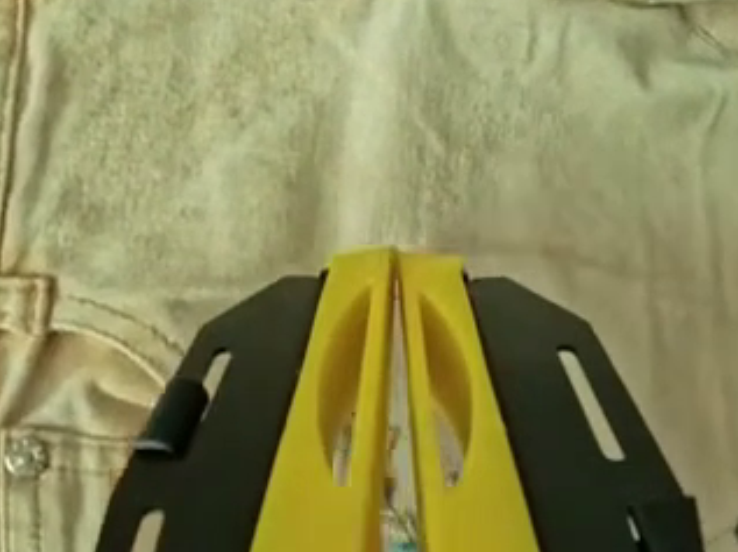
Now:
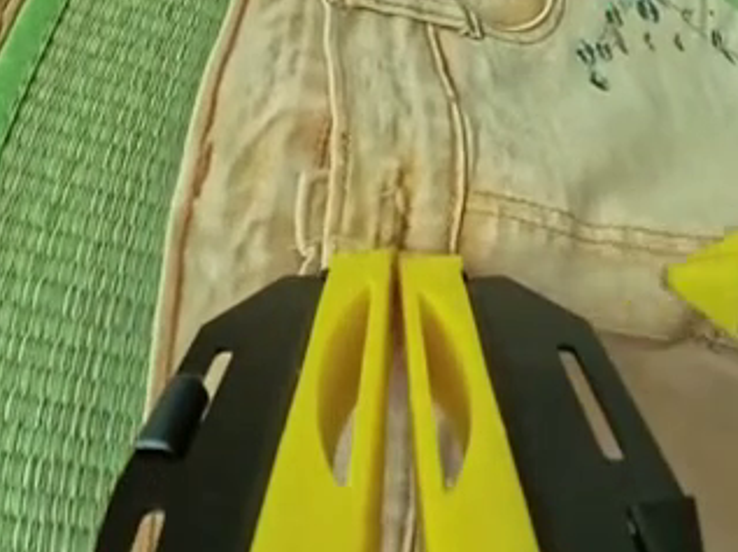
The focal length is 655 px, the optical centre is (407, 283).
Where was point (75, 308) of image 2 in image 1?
out of view
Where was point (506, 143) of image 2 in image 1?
out of view
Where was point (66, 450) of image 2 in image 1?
out of view
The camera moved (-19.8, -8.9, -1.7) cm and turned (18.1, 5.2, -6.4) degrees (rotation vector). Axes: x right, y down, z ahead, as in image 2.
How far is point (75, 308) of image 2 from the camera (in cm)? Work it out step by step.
Match in image 1: out of view, so can't triangulate
Depth by eye ≈ 23.0 cm
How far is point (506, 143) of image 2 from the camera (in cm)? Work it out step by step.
Match in image 1: out of view, so can't triangulate
Depth by eye ≈ 33.2 cm
